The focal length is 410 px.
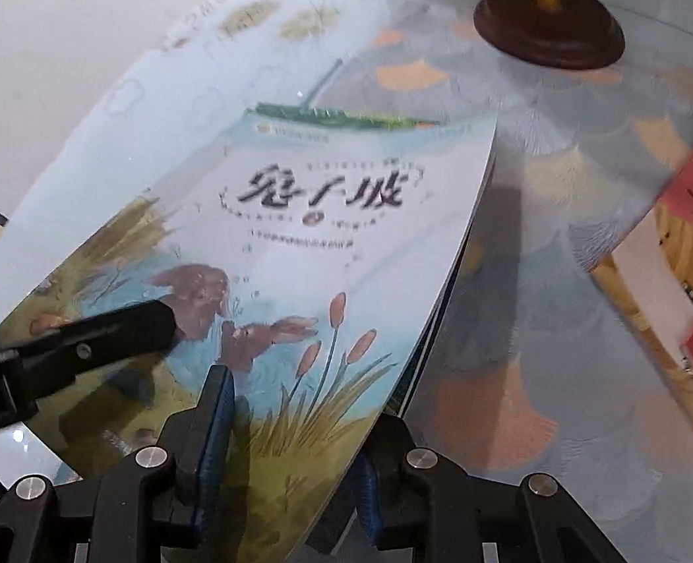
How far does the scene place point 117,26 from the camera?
103.1cm

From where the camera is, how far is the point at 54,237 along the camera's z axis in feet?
1.051

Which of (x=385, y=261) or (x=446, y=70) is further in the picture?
(x=446, y=70)

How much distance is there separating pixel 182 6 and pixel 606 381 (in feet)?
5.587

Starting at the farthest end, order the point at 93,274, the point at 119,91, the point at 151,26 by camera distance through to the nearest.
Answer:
the point at 151,26
the point at 119,91
the point at 93,274

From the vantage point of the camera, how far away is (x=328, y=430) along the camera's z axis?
0.108m

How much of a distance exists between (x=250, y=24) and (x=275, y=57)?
11.9cm

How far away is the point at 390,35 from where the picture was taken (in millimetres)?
314

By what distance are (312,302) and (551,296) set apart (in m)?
0.116

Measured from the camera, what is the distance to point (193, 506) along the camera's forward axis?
6.5 centimetres

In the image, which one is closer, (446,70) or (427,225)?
(427,225)

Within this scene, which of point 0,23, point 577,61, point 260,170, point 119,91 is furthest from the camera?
point 0,23

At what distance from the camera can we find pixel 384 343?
0.402 ft

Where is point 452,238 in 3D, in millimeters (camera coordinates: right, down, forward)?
(38, -15, 140)

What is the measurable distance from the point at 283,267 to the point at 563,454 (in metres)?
0.142

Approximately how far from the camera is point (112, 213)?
11.92 inches

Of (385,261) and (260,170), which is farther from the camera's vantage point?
(260,170)

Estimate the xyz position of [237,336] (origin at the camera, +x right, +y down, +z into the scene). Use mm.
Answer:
(-38, 19, 137)

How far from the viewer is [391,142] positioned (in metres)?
0.186

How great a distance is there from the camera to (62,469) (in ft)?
0.657

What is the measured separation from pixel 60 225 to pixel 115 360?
30.1 cm

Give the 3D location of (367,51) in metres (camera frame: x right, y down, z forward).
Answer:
(0.024, -0.194, 0.308)

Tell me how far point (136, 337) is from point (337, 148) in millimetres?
133
